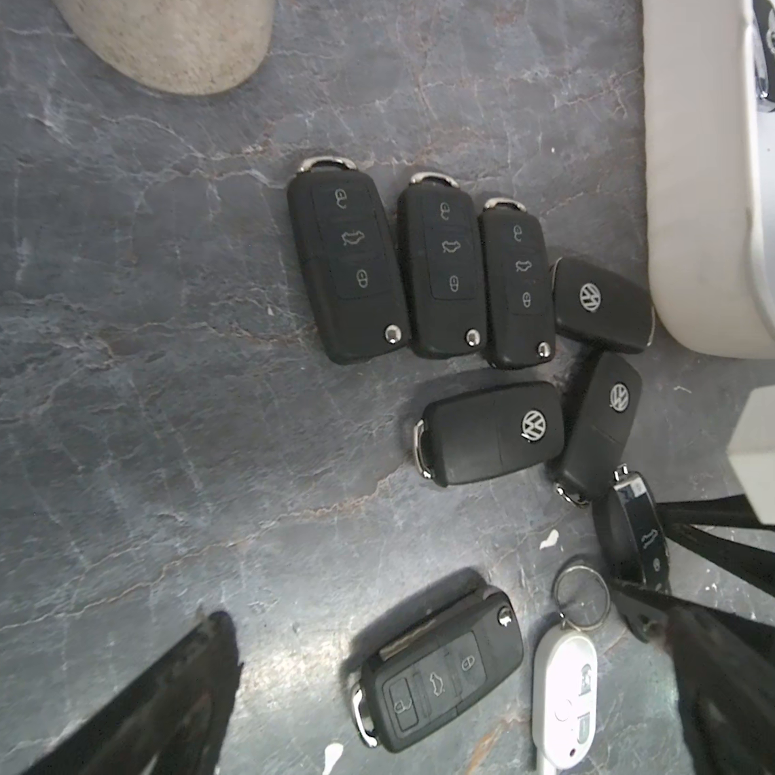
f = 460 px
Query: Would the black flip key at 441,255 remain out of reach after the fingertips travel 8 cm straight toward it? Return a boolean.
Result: True
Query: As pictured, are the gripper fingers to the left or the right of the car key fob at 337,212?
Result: Right
